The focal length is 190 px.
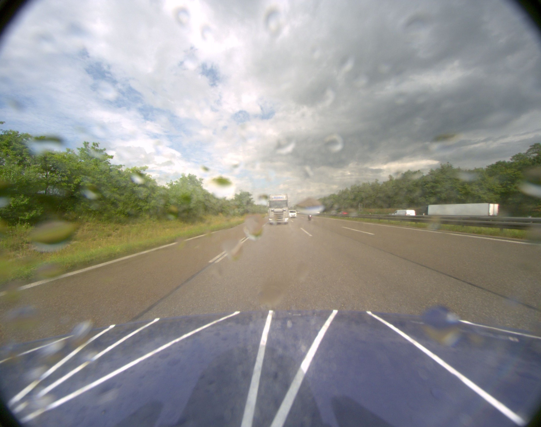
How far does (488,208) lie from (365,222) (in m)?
42.1

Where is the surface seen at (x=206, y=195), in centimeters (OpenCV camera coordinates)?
(-1201, -377, 3533)

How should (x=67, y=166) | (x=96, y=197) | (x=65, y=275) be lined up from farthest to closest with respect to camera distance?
(x=96, y=197)
(x=67, y=166)
(x=65, y=275)

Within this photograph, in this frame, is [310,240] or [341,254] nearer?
[341,254]

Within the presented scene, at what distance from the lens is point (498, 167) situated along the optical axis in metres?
63.8

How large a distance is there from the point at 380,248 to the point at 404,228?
10.1 metres

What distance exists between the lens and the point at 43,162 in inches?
438

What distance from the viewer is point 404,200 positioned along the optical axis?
222 feet

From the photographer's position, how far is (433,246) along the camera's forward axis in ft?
26.9

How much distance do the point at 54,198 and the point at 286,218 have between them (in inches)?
816

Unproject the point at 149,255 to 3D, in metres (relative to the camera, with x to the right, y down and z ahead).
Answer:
(-5.09, 1.65, 7.96)

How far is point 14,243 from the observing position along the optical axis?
28.6 feet

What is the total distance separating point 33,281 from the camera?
4920mm

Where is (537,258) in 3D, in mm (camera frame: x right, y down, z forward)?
(8332, 1324, 5947)

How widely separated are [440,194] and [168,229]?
72.0m

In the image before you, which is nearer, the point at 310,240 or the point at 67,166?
the point at 310,240

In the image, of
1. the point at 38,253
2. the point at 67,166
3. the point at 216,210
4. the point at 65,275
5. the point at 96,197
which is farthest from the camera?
the point at 216,210

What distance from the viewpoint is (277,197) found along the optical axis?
2414cm

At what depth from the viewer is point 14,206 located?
9.36 meters

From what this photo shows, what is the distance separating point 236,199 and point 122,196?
4549 cm

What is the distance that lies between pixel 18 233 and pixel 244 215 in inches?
2085

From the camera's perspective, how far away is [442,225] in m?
12.7

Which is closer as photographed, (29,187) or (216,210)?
(29,187)
